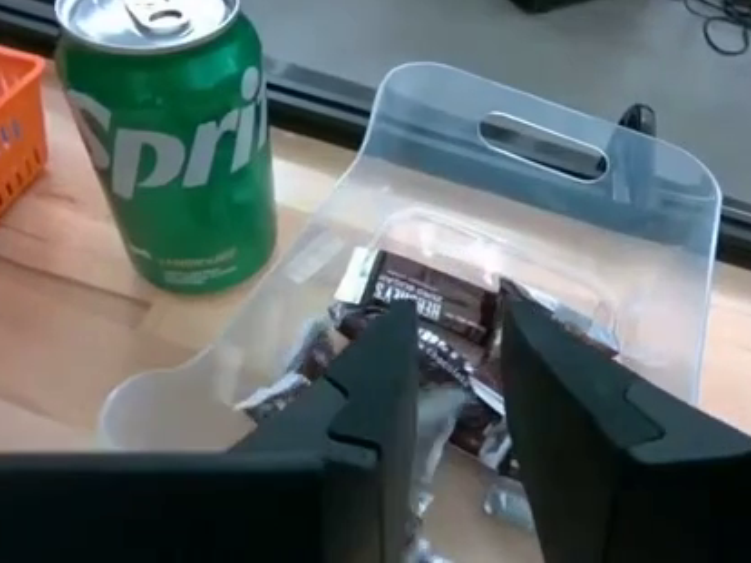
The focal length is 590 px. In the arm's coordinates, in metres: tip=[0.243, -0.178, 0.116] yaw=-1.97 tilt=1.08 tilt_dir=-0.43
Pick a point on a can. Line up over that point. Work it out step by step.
Can: pixel (158, 51)
Where the gripper would land: (421, 526)
Offset right in the picture ≈ -0.086 m
Offset up in the picture ≈ 0.093 m
Picture right, in the arm's axes = (cos(yaw), sin(yaw)) = (cos(-1.97), sin(-1.97)) = (-0.389, -0.921)
Picture up, in the arm's axes = (-sin(yaw), cos(yaw)) = (0.921, -0.389)
Move = offset right × picture right + offset up × picture up = -0.086 × (-0.389, -0.921) + 0.093 × (0.921, -0.389) = (0.119, 0.043) m
New position = tip + move = (0.243, -0.178) + (0.119, 0.043) = (0.362, -0.135) m
Distance to move = √(0.119² + 0.043²) = 0.127 m
Lined up before the move (within 0.02 m)? 0.127 ≥ 0.02, so no
